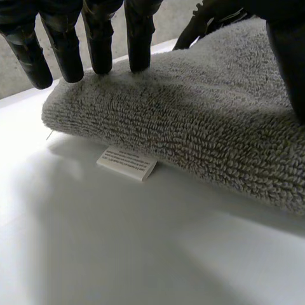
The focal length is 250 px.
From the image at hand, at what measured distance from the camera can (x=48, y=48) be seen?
0.622 m

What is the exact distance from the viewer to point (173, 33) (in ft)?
2.899

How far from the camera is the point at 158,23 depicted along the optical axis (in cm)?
83.1

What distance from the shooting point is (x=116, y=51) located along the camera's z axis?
0.751m
